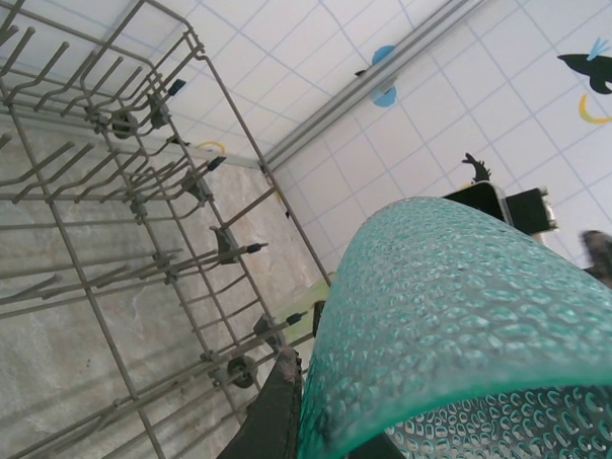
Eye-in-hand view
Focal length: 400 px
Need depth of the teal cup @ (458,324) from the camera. 6.4 cm or so.
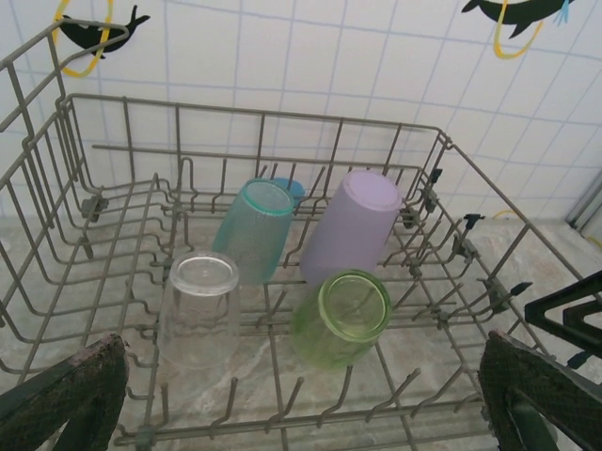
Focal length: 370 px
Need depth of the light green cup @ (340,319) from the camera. 31.5 cm or so.
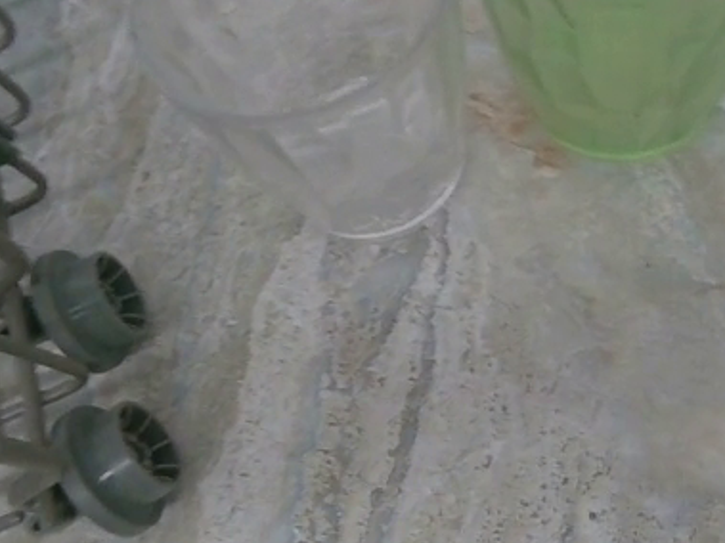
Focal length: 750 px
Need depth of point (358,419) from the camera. 20.7 cm or so.
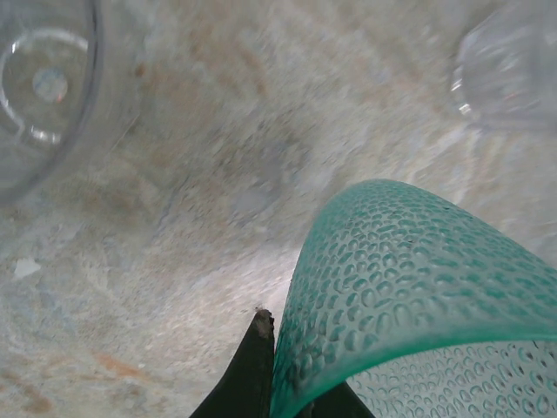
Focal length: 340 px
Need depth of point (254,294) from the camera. 18.1 cm or so.
